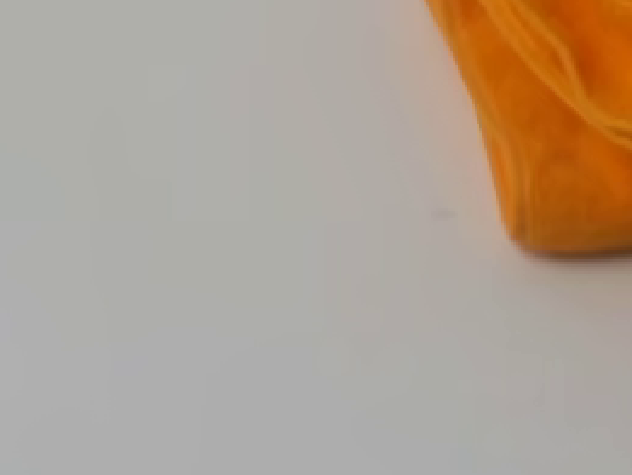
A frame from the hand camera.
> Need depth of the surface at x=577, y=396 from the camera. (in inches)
Its depth is about 17.1 inches.
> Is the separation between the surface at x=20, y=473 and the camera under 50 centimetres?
Yes
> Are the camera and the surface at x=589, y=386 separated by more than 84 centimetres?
No
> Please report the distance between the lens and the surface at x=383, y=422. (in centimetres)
Approximately 43.0 centimetres.
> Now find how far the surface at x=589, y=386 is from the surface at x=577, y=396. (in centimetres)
That's roughly 0.5 centimetres.
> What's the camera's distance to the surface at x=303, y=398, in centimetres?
43.5 centimetres or so.
